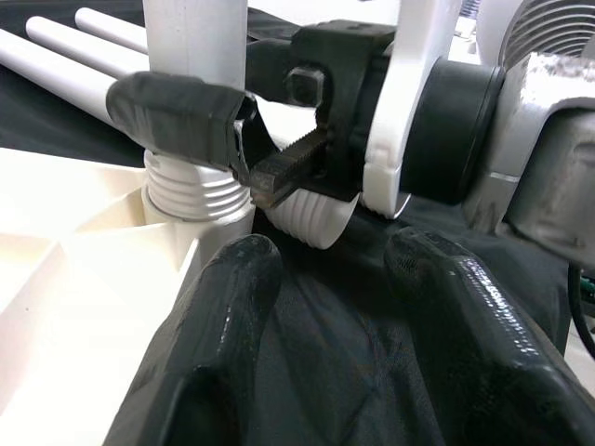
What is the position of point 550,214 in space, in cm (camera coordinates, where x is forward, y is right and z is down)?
(9.6, 6.4, -0.2)

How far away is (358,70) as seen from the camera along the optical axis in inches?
4.25

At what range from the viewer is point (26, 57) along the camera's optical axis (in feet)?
0.88

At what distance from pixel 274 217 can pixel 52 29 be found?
0.26 meters

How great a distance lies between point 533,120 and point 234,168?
8.2 centimetres

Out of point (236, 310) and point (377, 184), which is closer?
point (236, 310)

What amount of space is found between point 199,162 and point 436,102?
7.7cm

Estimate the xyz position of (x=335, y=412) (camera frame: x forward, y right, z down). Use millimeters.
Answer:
(153, 14, 77)

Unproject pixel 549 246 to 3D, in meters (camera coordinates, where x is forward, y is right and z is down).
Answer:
(0.100, 0.067, 0.006)

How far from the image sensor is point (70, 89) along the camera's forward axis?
252 mm

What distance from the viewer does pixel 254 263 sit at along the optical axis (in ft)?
0.26

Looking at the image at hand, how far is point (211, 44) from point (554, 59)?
10.1cm

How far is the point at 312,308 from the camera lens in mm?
192

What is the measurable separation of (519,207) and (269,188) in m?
0.07

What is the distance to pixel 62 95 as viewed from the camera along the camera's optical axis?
260mm

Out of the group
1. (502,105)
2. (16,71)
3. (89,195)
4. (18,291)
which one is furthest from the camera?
(16,71)

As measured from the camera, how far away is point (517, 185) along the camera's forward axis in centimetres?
10.1

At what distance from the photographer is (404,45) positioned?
3.81 inches

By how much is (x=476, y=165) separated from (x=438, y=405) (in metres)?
0.07

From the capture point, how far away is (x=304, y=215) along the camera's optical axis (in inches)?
7.51

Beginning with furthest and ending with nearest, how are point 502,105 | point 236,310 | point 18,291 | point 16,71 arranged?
point 16,71 > point 18,291 > point 502,105 > point 236,310

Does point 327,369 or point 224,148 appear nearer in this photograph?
point 224,148

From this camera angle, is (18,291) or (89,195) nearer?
(18,291)
